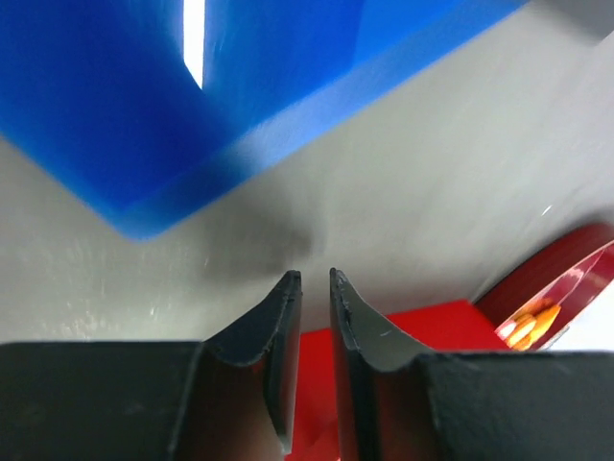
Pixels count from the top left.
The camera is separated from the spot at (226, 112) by 9.5 cm.
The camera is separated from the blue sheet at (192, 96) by 8.8 cm.
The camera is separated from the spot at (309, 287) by 17.1 cm.
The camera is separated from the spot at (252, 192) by 11.7 cm.
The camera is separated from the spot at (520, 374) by 3.2 cm.
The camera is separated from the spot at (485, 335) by 25.8 cm.
